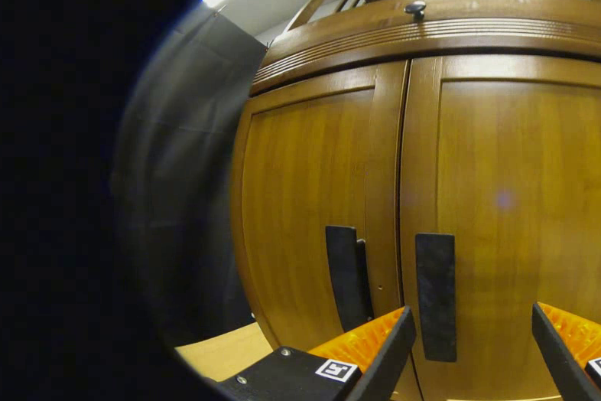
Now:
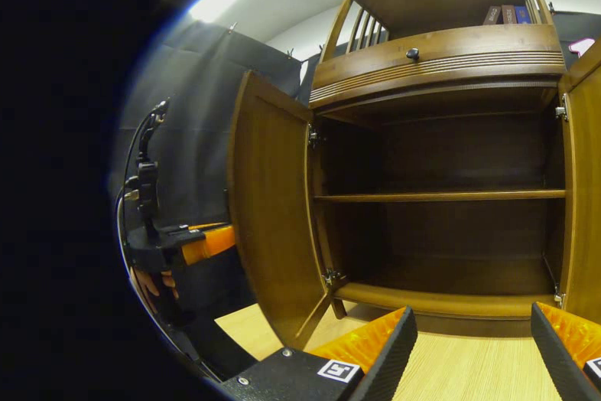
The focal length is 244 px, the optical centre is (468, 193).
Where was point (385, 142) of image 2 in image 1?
hidden
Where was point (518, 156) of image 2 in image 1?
hidden
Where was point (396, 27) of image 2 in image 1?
hidden
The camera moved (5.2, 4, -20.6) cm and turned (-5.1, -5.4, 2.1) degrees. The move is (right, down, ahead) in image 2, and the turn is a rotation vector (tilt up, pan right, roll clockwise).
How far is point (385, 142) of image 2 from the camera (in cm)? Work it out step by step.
In image 1: hidden, so can't triangulate
Depth by eye ≈ 80.7 cm
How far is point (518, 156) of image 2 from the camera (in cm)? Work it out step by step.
In image 1: hidden, so can't triangulate
Depth by eye ≈ 73.3 cm
